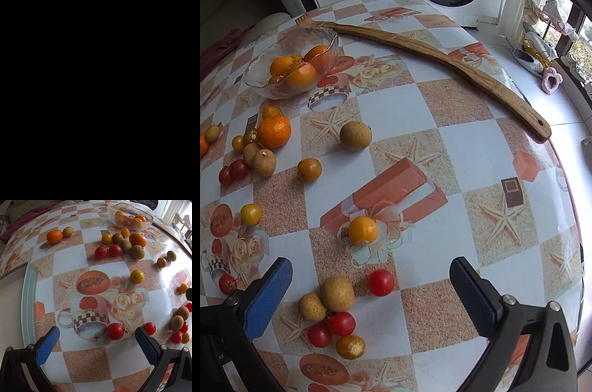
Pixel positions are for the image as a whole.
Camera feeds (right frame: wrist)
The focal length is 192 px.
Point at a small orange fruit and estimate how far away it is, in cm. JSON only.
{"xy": [350, 347], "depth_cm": 11.8}
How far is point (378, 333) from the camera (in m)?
0.133
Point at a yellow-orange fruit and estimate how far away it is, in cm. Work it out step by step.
Position in the image: (363, 230)
Edge pixels: (348, 232), (378, 228)
Size in the image = sqrt((378 - 348)^2 + (232 - 228)^2) = 30 px
Actual size: about 2.3 cm
Distance = focal length * actual size / size in the image = 192 * 2.3 / 30 = 14.7 cm
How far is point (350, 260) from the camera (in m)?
0.150
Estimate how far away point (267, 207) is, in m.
0.174
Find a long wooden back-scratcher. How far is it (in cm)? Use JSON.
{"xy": [437, 58], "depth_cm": 16.3}
